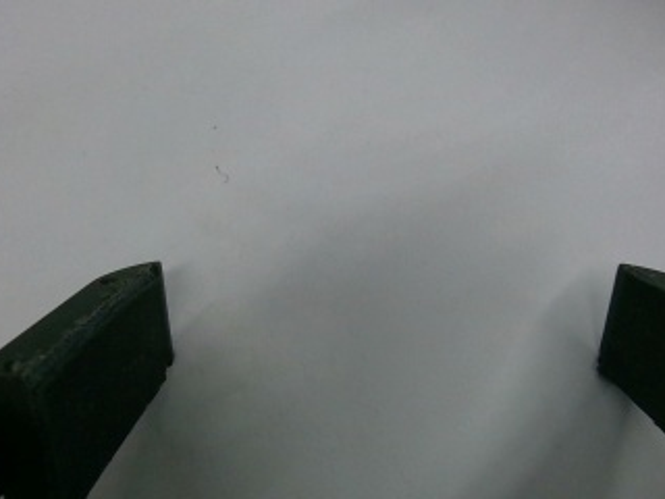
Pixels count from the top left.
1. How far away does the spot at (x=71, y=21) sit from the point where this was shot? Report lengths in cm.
Its depth is about 15.5 cm.
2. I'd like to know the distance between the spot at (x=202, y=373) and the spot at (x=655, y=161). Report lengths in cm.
About 13.1 cm, straight-line.
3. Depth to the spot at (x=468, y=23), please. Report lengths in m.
Depth: 0.149 m.
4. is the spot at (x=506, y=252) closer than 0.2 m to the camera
yes
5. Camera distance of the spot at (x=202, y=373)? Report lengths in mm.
Approximately 101 mm.
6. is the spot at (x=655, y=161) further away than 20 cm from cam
no
